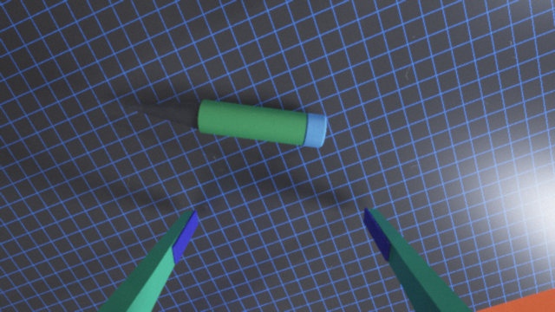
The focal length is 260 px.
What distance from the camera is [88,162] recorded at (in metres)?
0.165

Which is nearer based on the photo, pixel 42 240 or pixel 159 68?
pixel 159 68

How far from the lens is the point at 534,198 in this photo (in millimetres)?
170

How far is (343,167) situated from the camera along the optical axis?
165mm

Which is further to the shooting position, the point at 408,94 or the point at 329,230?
the point at 329,230

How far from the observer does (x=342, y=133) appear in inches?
6.30

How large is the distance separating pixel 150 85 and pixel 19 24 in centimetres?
7.7

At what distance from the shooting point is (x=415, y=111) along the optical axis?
0.514 ft

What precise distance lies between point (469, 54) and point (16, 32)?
0.260 metres

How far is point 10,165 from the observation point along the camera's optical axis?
16.5 cm

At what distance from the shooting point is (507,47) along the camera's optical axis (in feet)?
0.485

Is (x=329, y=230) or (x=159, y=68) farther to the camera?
(x=329, y=230)

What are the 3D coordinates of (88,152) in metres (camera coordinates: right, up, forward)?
(-0.119, 0.002, 0.163)

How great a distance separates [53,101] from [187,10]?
0.099 meters

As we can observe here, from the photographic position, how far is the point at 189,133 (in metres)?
0.160

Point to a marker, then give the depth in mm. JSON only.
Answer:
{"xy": [242, 120], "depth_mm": 139}

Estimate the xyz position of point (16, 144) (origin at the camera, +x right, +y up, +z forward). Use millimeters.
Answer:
(-164, 7, 162)
